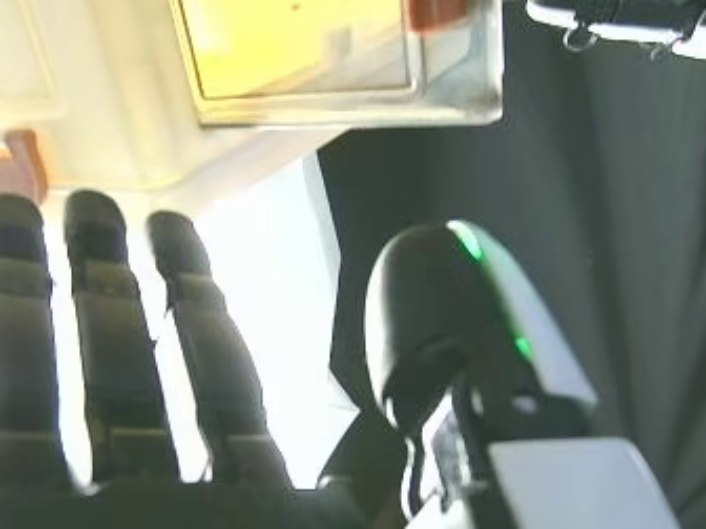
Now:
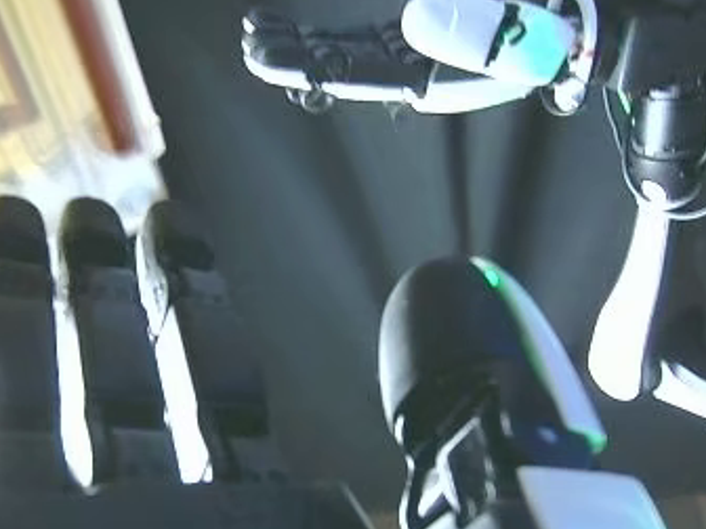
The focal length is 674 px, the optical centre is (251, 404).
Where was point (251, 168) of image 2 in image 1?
[496, 133]
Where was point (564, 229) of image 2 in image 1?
out of view
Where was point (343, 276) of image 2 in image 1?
[565, 257]
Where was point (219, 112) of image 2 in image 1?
hidden
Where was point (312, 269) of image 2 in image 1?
[534, 245]
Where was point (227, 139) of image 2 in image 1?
hidden
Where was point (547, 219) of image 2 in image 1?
out of view
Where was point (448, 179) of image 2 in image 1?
[703, 174]
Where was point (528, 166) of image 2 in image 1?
out of view
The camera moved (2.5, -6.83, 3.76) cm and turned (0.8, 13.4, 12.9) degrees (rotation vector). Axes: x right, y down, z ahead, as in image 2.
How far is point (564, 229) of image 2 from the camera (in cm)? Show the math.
Match in image 1: out of view, so can't triangulate
Estimated depth ~ 81.6 cm
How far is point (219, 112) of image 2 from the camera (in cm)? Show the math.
Match in image 1: hidden, so can't triangulate
Estimated depth ~ 77.3 cm
